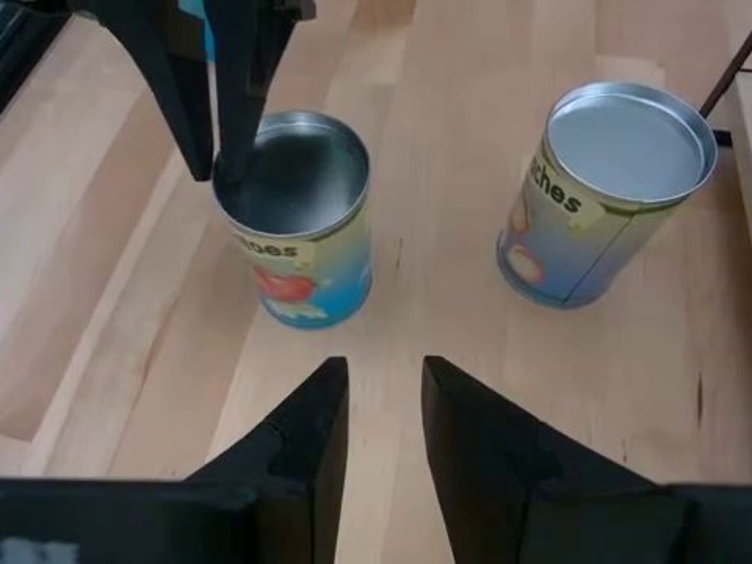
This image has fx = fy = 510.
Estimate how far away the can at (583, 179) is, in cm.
22.3
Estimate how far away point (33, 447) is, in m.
0.259
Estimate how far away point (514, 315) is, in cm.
28.0
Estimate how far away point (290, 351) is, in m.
0.276
